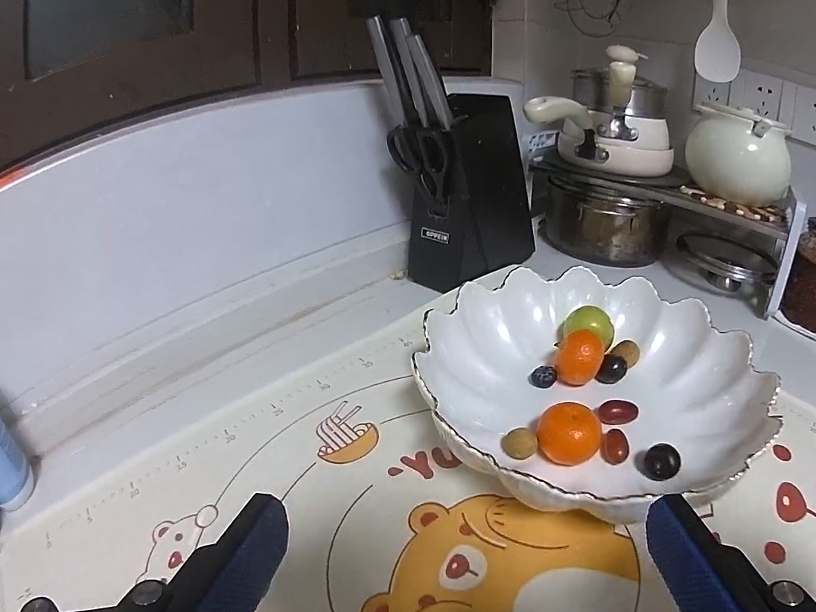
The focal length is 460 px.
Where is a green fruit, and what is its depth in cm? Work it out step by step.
Location: (588, 325)
Endpoints: (564, 320), (614, 332)
Size in the image = sqrt((614 - 564)**2 + (332 - 320)**2) = 51 px
Physical size ~ 4.8 cm
Distance from the camera = focal length * physical size / size in the image = 460 * 4.8 / 51 = 43.3 cm
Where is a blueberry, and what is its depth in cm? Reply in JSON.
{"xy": [543, 376], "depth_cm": 38.7}
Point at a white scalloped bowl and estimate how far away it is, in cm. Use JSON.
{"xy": [718, 370], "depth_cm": 36.5}
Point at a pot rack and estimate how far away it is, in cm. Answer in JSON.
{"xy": [666, 191], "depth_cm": 53.8}
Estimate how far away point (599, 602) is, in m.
0.242
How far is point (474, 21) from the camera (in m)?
0.574
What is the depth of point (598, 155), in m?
0.556
